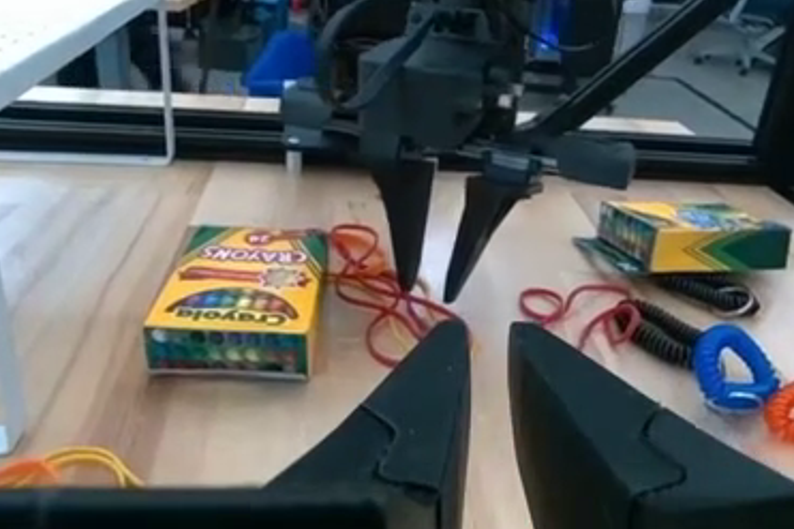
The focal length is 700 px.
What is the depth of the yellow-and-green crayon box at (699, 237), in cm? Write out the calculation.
True size: about 11.6 cm
Opposite edges: (598, 237), (788, 237)
Size in the image = 788 - 598 = 190 px
Distance = focal length * true size / size in the image = 700 * 11.6 / 190 = 42.7 cm
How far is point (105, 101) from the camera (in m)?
0.599
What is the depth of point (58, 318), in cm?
34.5
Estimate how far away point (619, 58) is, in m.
0.568
